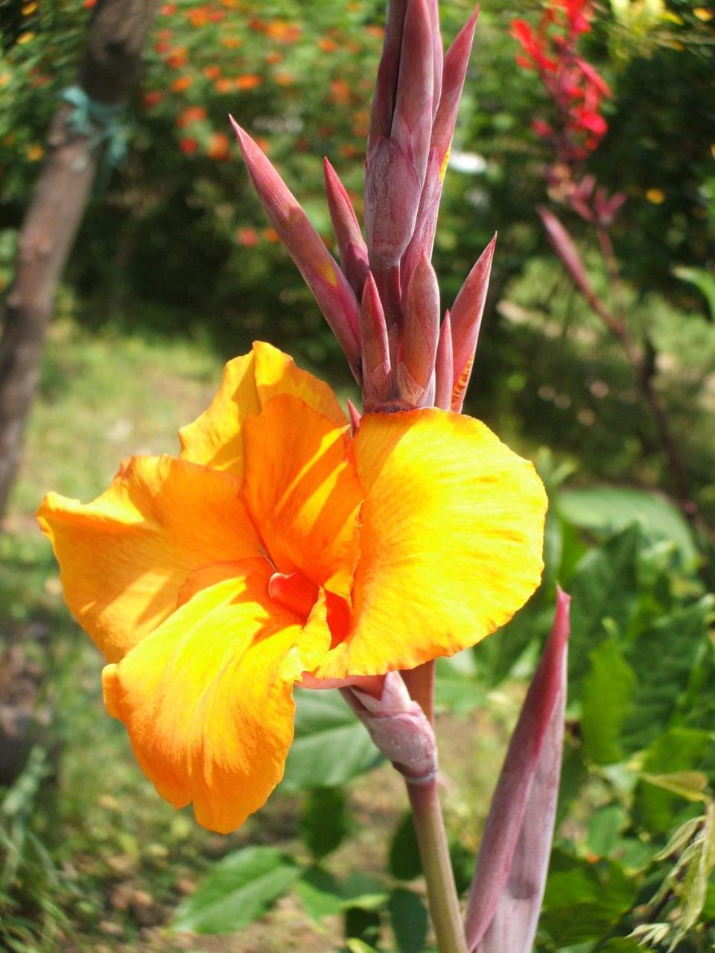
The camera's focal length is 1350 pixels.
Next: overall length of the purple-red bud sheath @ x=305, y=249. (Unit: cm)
6.1 centimetres
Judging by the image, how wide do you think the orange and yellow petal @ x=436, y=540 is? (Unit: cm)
5.1 centimetres
